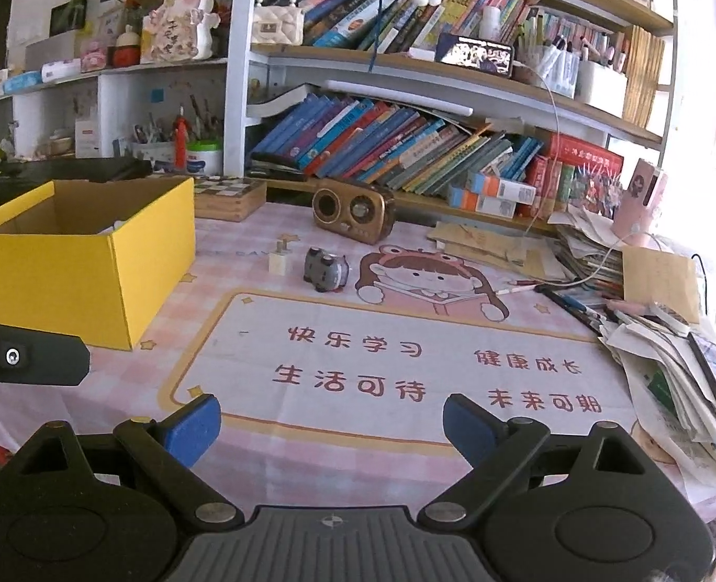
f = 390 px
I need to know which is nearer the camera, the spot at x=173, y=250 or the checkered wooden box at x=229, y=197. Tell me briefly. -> Should be the spot at x=173, y=250.
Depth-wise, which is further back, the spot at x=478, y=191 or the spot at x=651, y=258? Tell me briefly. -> It's the spot at x=478, y=191.
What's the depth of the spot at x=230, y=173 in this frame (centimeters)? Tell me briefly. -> Roughly 76.7cm from the viewpoint.
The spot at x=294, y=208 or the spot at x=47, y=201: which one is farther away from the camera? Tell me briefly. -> The spot at x=294, y=208.
